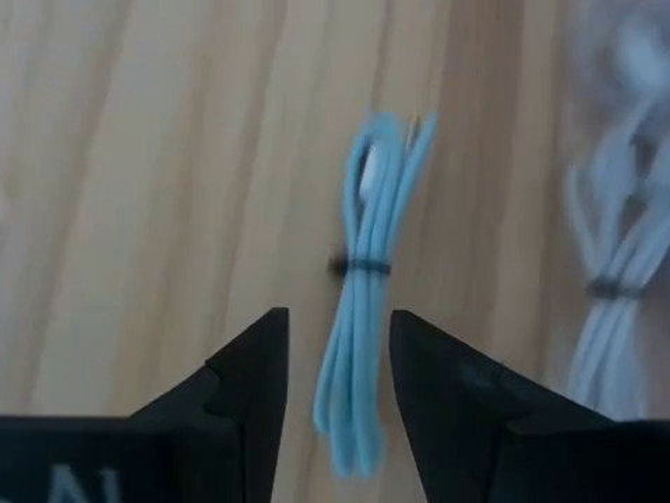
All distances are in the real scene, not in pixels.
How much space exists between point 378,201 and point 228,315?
0.059m

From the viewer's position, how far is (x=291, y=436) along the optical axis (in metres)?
0.138

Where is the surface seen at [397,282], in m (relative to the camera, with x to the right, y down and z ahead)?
(0.020, 0.010, 0.148)

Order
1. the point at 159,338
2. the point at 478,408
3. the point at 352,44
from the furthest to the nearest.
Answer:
the point at 352,44, the point at 159,338, the point at 478,408

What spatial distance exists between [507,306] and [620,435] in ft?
0.363

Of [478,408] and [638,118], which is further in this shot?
[638,118]

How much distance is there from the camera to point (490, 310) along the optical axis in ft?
0.489

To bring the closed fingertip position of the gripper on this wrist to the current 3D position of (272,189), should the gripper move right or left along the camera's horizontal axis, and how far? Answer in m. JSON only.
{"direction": "left", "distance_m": 0.024}

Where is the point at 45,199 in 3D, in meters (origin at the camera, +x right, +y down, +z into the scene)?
(-0.096, -0.017, 0.142)

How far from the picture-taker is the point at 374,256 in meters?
0.133

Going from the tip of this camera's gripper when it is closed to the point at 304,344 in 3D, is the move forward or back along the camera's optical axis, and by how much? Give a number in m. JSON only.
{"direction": "forward", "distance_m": 0.032}

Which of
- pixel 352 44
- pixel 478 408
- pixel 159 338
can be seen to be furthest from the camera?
pixel 352 44

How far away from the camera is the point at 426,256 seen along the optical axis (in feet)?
0.493

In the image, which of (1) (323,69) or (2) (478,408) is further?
(1) (323,69)

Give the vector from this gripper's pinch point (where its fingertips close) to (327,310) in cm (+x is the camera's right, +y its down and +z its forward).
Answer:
(-0.6, -0.1, 3.5)

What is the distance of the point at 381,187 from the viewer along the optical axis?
13.7cm

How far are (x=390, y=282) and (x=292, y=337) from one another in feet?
0.118

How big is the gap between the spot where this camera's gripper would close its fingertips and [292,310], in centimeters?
3.8

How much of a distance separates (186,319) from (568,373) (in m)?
0.122

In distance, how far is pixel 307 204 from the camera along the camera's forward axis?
0.491 ft

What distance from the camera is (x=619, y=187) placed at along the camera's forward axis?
15.0 centimetres

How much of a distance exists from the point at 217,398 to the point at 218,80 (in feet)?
0.405

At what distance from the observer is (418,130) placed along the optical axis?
156 millimetres

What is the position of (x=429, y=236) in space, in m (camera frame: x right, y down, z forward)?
(0.031, -0.005, 0.151)

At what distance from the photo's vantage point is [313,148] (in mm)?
153

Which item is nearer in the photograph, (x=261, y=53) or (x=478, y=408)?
(x=478, y=408)

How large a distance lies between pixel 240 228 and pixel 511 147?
0.096m
